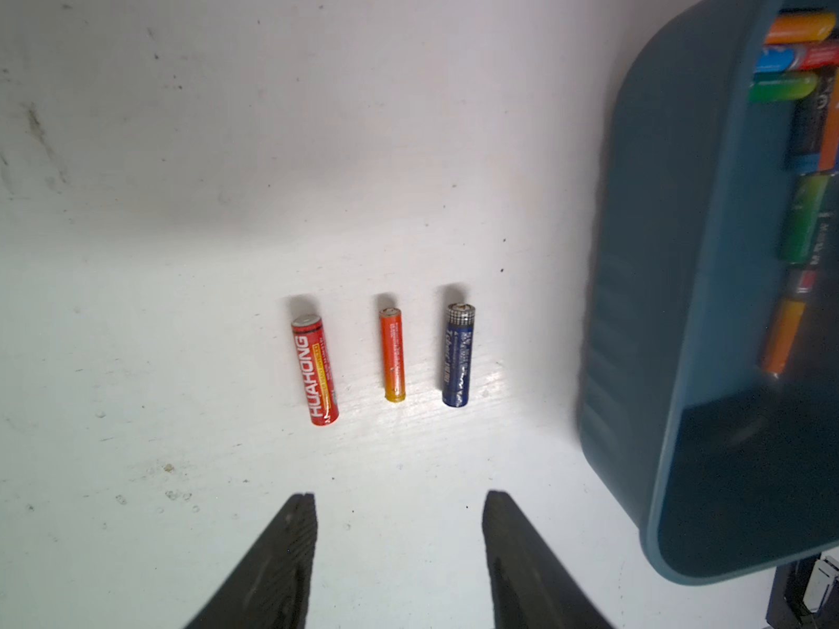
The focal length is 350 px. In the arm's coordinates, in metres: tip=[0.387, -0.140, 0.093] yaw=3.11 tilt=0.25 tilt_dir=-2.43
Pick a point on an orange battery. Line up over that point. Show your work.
Orange battery: pixel (389, 315)
Going straight down, the gripper lands at: (373, 368)
Offset right in the image ≈ 0.007 m
Offset up in the image ≈ 0.028 m
Image right, in the arm's axes = (cos(yaw), sin(yaw)) = (cos(3.11), sin(3.11)) = (-1.000, 0.032)
Image up, in the arm's axes = (-sin(yaw), cos(yaw)) = (-0.032, -1.000)
Move = offset right · image right + offset up · image up = 0.007 · (-1.000, 0.032) + 0.028 · (-0.032, -1.000) = (-0.008, -0.028) m
New position = tip + move = (0.387, -0.140) + (-0.008, -0.028) = (0.379, -0.168) m
Length of the move = √((-0.008)² + (-0.028)²) = 0.029 m
Lined up to begin with (within 0.02 m)? 0.029 ≥ 0.02, so no
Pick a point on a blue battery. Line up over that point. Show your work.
Blue battery: pixel (459, 333)
Going straight down, the gripper lands at: (373, 368)
Offset right in the image ≈ 0.038 m
Offset up in the image ≈ 0.019 m
Image right, in the arm's axes = (cos(yaw), sin(yaw)) = (cos(3.11), sin(3.11)) = (-1.000, 0.032)
Image up, in the arm's axes = (-sin(yaw), cos(yaw)) = (-0.032, -1.000)
Move = offset right · image right + offset up · image up = 0.038 · (-1.000, 0.032) + 0.019 · (-0.032, -1.000) = (-0.039, -0.018) m
New position = tip + move = (0.387, -0.140) + (-0.039, -0.018) = (0.348, -0.158) m
Length of the move = √((-0.039)² + (-0.018)²) = 0.043 m
Lined up to begin with (within 0.02 m)? 0.043 ≥ 0.02, so no
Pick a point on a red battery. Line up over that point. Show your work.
Red battery: pixel (309, 331)
Going straight down, the gripper lands at: (373, 368)
Offset right in the image ≈ -0.028 m
Offset up in the image ≈ 0.025 m
Image right, in the arm's axes = (cos(yaw), sin(yaw)) = (cos(3.11), sin(3.11)) = (-1.000, 0.032)
Image up, in the arm's axes = (-sin(yaw), cos(yaw)) = (-0.032, -1.000)
Move = offset right · image right + offset up · image up = -0.028 · (-1.000, 0.032) + 0.025 · (-0.032, -1.000) = (0.027, -0.026) m
New position = tip + move = (0.387, -0.140) + (0.027, -0.026) = (0.414, -0.166) m
Length of the move = √(0.027² + (-0.026)²) = 0.037 m
Lined up to begin with (within 0.02 m)? 0.037 ≥ 0.02, so no
